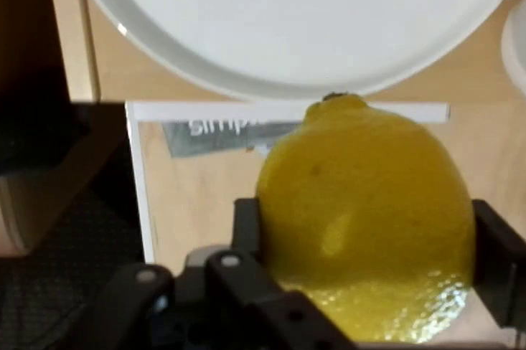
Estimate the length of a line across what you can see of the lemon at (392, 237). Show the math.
True size ≈ 6.8 cm
Edge pixels: (274, 146), (467, 294)
Apparent size = √((467 - 274)² + (294 - 146)²) = 243 px
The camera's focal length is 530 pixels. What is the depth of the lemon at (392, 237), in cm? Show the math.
Distance = focal length · true size / apparent size = 530 · 6.8 / 243 = 14.8 cm
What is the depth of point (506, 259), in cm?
13.2
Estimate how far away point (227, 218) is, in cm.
40.8
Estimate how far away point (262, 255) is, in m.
0.13
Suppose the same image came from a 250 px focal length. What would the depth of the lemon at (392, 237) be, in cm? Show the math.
Distance = focal length · true size / apparent size = 250 · 6.8 / 243 = 7.0 cm
